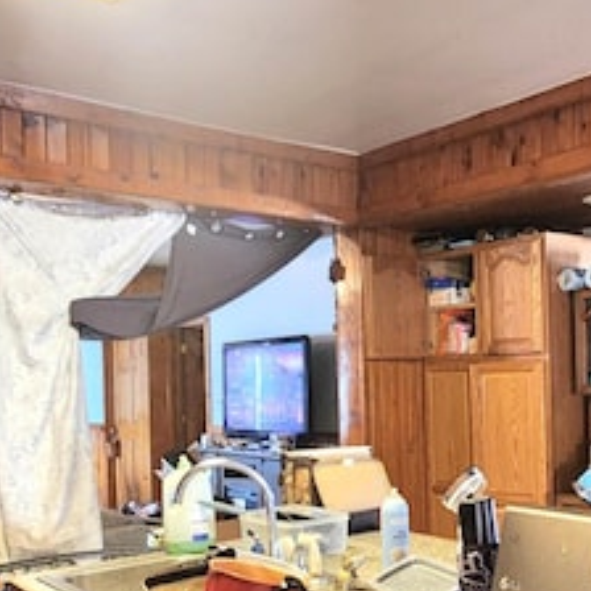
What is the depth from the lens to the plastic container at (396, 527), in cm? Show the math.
Opposite edges: (393, 487), (396, 564)
Physical span across the view ~ 19.7 cm
Apparent span = sqrt((396 - 393)**2 + (564 - 487)**2) = 77 px
Focal length ~ 820 px
Distance = focal length * physical span / apparent span = 820 * 19.7 / 77 = 209.8 cm
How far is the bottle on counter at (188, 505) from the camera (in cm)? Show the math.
Opposite edges: (184, 455), (181, 554)
Physical span across the view ~ 27.9 cm
Apparent span = sqrt((184 - 181)**2 + (554 - 455)**2) = 99 px
Distance = focal length * physical span / apparent span = 820 * 27.9 / 99 = 231.1 cm
